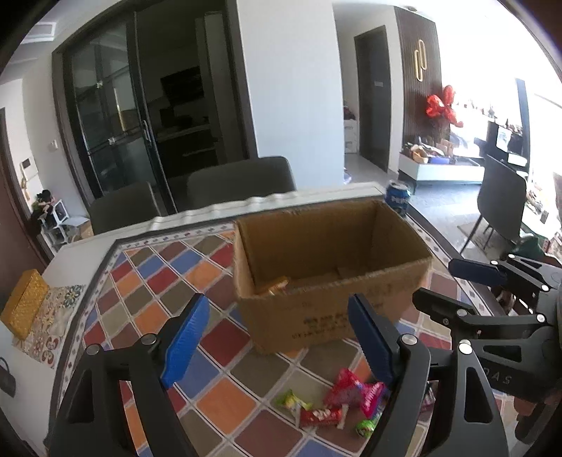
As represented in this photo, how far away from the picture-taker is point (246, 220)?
12.15 inches

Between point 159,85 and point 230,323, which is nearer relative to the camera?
point 230,323

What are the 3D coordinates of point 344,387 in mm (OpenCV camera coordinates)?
(84, 189, 219)

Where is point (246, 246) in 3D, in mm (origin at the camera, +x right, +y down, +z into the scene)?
(-50, 11, 333)

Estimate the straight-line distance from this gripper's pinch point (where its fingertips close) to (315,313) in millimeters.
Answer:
112

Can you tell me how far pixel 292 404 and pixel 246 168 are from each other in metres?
0.667

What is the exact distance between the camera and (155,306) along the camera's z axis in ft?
1.235

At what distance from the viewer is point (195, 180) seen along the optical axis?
0.680m

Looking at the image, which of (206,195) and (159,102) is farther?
(159,102)

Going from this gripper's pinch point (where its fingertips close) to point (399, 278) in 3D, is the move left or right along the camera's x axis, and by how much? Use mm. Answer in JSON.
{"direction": "right", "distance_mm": 134}

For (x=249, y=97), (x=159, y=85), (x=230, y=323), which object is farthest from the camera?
(x=159, y=85)

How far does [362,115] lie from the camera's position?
9.427ft

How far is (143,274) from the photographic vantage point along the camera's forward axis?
1.498 feet

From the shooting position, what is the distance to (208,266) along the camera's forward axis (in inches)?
18.03

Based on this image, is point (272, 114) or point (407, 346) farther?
point (272, 114)

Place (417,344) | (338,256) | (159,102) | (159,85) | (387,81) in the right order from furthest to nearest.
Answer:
(159,102) → (159,85) → (387,81) → (338,256) → (417,344)

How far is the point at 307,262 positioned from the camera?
0.373 m

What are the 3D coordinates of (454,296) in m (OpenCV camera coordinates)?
(0.342, 0.111, 0.306)

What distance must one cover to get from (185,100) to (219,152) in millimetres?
2090

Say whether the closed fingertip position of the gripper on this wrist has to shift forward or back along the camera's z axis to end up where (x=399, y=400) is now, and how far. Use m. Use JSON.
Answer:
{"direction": "back", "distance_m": 0.088}

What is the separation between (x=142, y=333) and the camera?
324 millimetres

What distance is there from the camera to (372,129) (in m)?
2.894

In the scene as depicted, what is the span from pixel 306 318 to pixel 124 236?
27.47 inches

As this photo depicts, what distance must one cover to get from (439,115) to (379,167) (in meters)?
1.251

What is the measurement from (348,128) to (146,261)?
356.2 centimetres

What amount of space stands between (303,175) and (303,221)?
48.06 inches

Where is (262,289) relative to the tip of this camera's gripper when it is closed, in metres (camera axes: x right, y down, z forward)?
(-0.029, 0.056, 0.252)
